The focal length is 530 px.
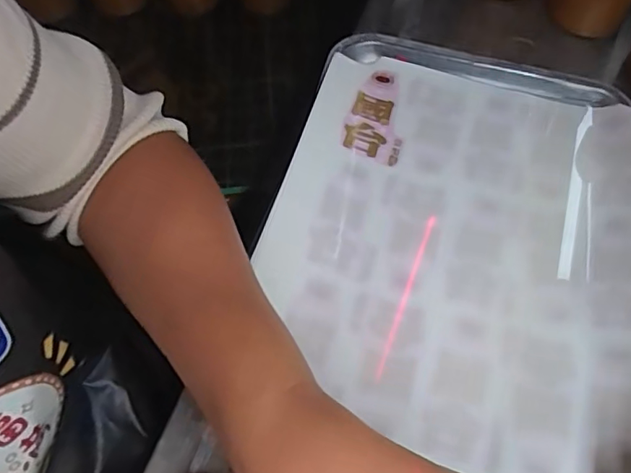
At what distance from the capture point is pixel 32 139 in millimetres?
275

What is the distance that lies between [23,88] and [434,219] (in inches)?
9.92

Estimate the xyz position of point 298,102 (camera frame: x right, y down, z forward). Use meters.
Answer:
(-0.019, -0.168, 0.673)

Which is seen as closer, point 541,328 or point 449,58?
point 541,328

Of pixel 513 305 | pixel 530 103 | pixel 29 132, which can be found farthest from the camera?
pixel 530 103

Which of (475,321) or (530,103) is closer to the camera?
(475,321)

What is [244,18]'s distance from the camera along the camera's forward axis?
75.2 cm

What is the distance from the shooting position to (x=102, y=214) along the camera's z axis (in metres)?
0.273

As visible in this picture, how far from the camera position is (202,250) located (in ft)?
0.851

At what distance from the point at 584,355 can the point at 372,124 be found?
0.759 ft

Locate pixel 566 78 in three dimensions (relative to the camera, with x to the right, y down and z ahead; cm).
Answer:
(21.4, -13.5, 43.0)

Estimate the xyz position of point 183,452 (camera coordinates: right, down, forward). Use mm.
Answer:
(-72, 121, 303)

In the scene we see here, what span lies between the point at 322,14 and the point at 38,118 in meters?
0.513

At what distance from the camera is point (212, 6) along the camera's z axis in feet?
2.553

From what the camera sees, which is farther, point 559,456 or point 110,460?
point 110,460

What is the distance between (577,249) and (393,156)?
152 millimetres

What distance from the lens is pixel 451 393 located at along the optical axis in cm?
31.2

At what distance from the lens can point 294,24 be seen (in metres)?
0.715

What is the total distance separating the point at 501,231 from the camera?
0.368 m

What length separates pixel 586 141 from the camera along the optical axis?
0.399 metres

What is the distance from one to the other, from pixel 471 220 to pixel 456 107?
10.7cm

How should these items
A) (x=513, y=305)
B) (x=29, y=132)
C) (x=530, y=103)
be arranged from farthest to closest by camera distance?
(x=530, y=103) > (x=513, y=305) > (x=29, y=132)

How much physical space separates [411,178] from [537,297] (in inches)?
5.02
